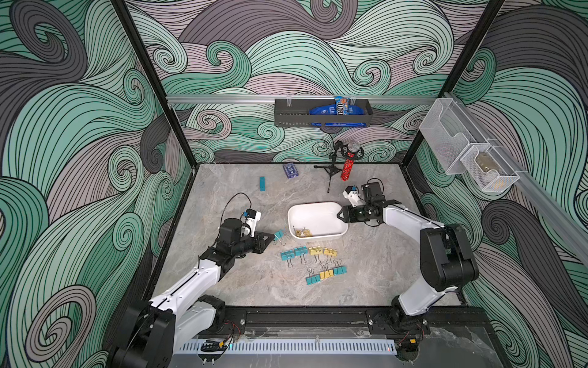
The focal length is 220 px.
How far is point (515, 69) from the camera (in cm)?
67.3
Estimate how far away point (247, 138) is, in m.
1.164
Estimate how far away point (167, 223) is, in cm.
102.3
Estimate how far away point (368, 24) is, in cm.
78.3
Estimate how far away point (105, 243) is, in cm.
67.9
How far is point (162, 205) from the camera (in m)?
0.988
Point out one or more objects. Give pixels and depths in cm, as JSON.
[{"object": "blue card box", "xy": [291, 171], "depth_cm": 118.0}, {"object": "blue package in shelf", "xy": [331, 109], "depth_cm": 93.8}, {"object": "black microphone tripod stand", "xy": [338, 150], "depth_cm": 102.5}, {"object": "black left corner post", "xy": [119, 5], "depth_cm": 71.3}, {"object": "red glitter microphone", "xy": [354, 145], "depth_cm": 92.2}, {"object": "black corner frame post", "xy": [493, 7], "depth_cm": 71.6}]
